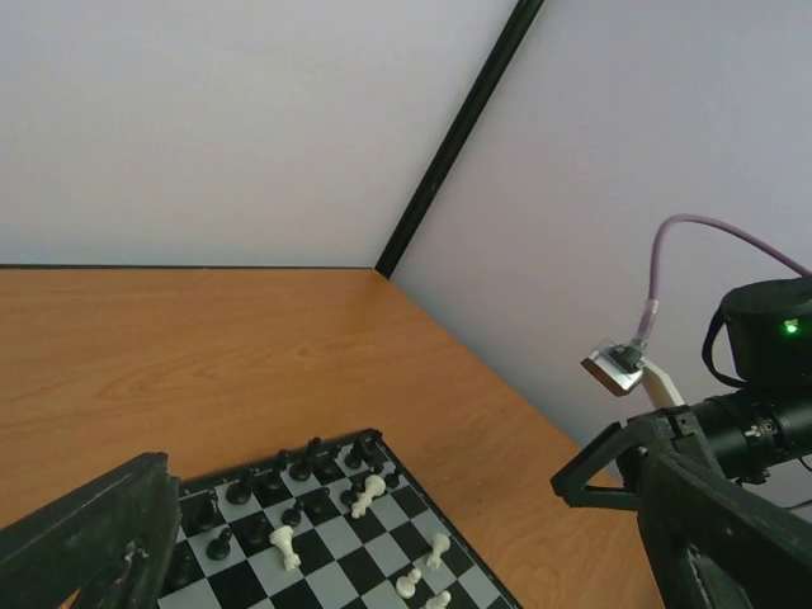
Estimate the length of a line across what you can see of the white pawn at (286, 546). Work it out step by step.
Actual span ≈ 3.0 cm
Opposite edges: (277, 528), (296, 566)
Span in the image = sqrt((296 - 277)^2 + (566 - 528)^2) = 42 px
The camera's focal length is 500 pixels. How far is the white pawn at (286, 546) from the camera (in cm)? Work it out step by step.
Distance = focal length * actual span / span in the image = 500 * 3.0 / 42 = 35.7 cm
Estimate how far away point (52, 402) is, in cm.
40.4
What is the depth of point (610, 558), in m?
0.584
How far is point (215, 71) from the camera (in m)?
0.566
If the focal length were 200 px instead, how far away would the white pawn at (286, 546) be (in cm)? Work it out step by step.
Distance = focal length * actual span / span in the image = 200 * 3.0 / 42 = 14.3 cm
